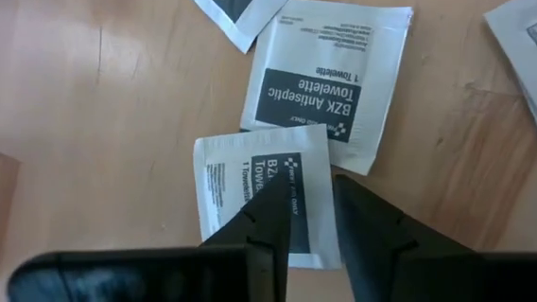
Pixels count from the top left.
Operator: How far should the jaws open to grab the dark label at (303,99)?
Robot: Something like 1.5 cm.
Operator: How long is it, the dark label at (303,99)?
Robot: I'd guess 3.2 cm.
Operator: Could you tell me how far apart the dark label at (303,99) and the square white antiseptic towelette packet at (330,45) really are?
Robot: approx 1.9 cm
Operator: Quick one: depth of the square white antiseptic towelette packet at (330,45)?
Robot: Approximately 9.8 cm.
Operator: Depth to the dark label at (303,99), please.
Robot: The dark label at (303,99) sits about 9.9 cm away.
